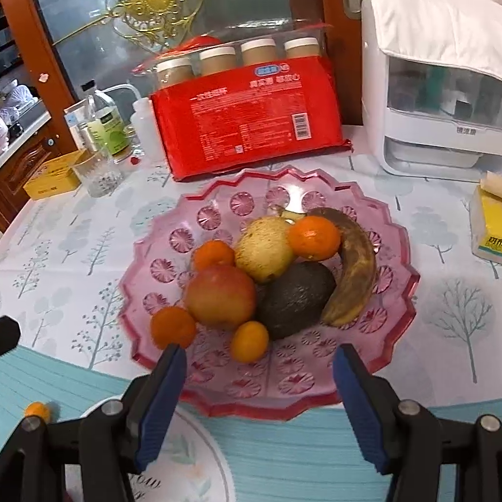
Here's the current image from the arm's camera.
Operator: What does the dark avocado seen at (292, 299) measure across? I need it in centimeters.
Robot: Approx. 5.5 centimeters
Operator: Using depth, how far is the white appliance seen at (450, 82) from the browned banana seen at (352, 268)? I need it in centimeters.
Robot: Approx. 29.4 centimeters
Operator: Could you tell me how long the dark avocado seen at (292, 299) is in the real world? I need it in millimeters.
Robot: Approx. 77 millimeters
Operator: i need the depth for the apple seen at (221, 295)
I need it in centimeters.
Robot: Approx. 25.4 centimeters
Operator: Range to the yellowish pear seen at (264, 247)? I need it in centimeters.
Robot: Approx. 27.7 centimeters
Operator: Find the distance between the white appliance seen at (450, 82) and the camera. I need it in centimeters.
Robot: Approx. 26.6 centimeters
